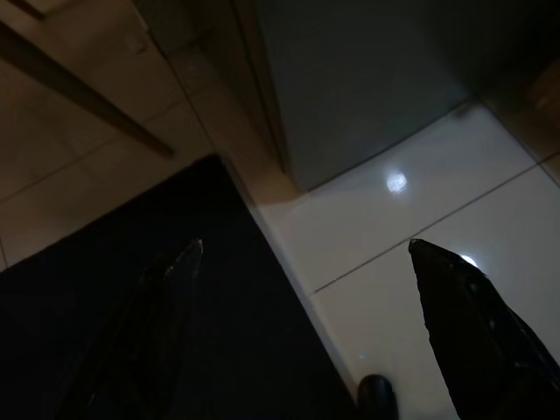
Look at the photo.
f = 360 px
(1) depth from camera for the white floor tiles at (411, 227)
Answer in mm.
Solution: approximately 747 millimeters
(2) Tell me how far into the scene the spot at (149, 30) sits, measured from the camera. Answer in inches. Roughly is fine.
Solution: approximately 36 inches
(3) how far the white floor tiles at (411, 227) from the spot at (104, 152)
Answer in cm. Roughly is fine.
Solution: approximately 75 centimeters
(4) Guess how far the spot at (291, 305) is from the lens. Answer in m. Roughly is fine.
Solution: approximately 0.72 meters
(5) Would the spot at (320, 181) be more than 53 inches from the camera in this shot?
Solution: no
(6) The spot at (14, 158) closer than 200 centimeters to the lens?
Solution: yes
